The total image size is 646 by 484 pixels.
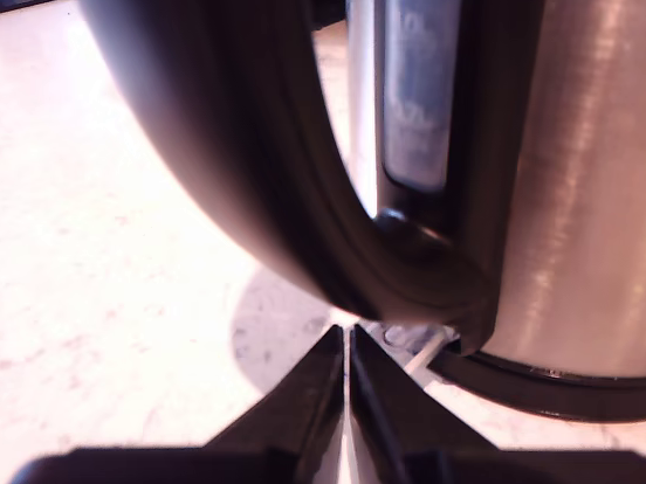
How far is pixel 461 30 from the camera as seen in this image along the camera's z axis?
0.10 m

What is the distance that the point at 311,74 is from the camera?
6.9 cm

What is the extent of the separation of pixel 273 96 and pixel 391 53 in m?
0.05

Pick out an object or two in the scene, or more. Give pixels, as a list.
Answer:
- small switch (418, 338)

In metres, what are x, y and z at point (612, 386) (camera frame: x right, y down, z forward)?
(0.083, 0.041, 0.152)

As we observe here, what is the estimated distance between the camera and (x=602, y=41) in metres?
0.10

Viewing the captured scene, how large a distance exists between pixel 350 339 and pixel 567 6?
0.262 feet

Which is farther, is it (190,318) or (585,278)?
(190,318)

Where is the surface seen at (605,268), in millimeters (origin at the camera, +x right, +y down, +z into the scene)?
(68, 6, 127)

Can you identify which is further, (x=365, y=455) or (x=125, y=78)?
(x=365, y=455)

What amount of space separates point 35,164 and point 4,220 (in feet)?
0.21

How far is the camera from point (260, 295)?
0.22m

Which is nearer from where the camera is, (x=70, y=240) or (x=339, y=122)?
(x=70, y=240)

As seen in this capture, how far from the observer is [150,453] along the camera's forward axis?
0.06 metres

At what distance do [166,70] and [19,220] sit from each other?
0.841ft

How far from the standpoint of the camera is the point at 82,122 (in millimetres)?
382

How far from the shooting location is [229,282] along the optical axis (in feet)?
0.75

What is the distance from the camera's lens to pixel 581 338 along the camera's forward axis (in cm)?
14.2
